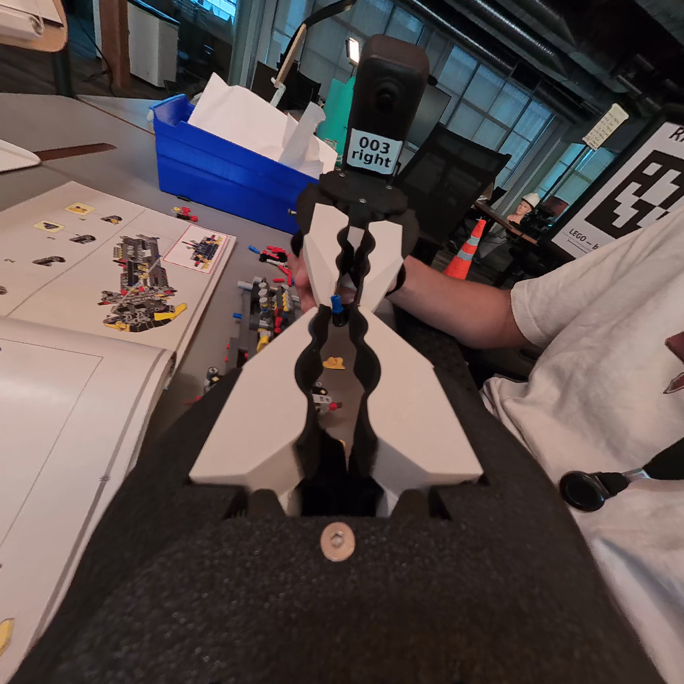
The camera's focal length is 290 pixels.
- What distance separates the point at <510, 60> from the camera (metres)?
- 4.998 metres
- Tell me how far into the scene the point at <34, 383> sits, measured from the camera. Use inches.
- 5.9 inches
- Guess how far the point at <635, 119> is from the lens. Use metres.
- 4.402 metres
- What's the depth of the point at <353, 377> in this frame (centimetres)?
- 30.6 centimetres
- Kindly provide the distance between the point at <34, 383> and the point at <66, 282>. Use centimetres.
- 13.2 centimetres
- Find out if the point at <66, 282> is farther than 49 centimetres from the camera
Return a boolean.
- false
